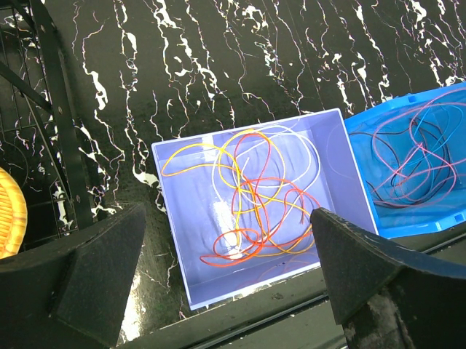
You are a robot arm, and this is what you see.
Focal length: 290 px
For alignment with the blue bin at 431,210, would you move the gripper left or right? Right.
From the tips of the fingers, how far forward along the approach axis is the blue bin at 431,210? 0.12 m.
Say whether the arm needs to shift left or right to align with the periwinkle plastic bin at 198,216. Left.
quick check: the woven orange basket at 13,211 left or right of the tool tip Left.
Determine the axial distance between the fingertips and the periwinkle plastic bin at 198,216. 0.11 m.
